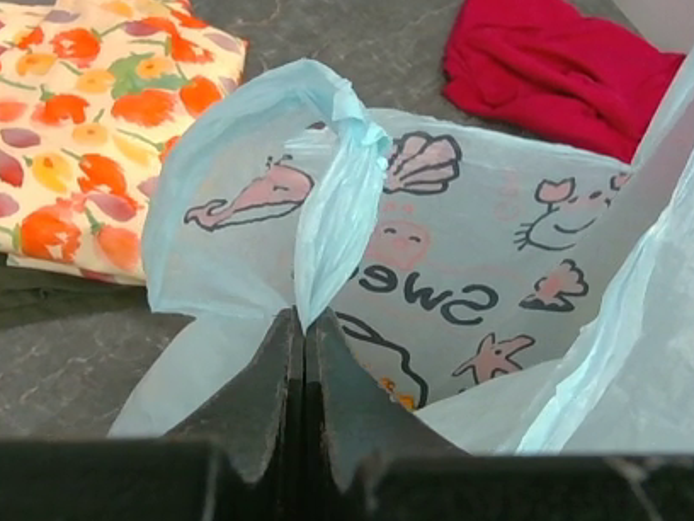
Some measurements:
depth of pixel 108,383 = 17.5in.
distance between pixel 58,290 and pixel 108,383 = 2.9in.
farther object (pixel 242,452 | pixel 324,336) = Pixel 324,336.
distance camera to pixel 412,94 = 25.8in.
